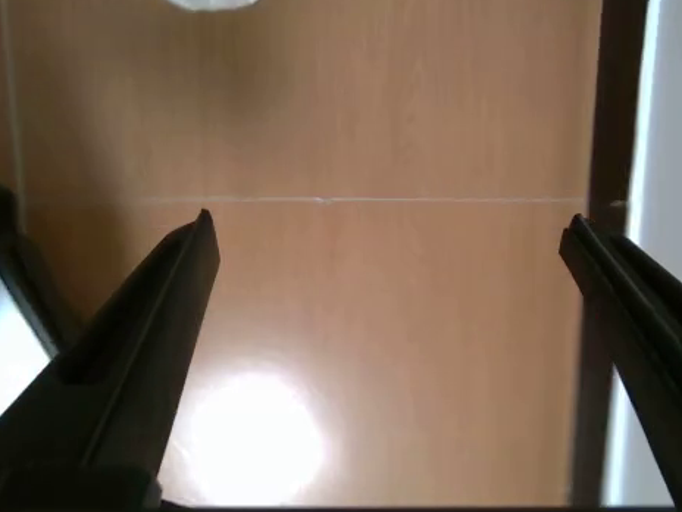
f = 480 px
> How far does the camera sit from the point at [319, 296]?
708mm.
> Quick check: how far is the point at [459, 436] from the point at [319, 296]?
332mm.
> Please determine how far apart the point at [441, 65] and the point at [506, 395] are.
525mm.
> Is the gap between the camera and the point at [593, 184] smaller than 400mm? (yes/no)
No.
> Could you estimate how far the point at [506, 395] is from the camera?
777mm.
